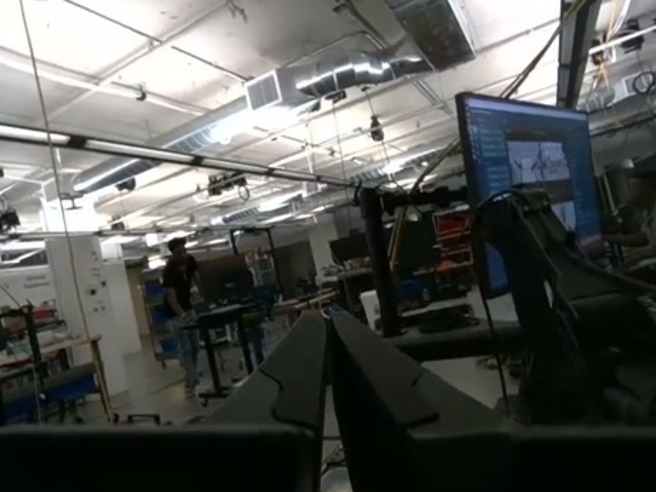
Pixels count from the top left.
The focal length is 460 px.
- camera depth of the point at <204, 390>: 4749 millimeters
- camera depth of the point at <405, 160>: 5766 millimeters
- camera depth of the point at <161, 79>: 3680 millimeters
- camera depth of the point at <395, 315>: 1239 millimeters
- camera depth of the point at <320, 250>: 5476 millimeters
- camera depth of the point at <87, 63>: 3224 millimeters
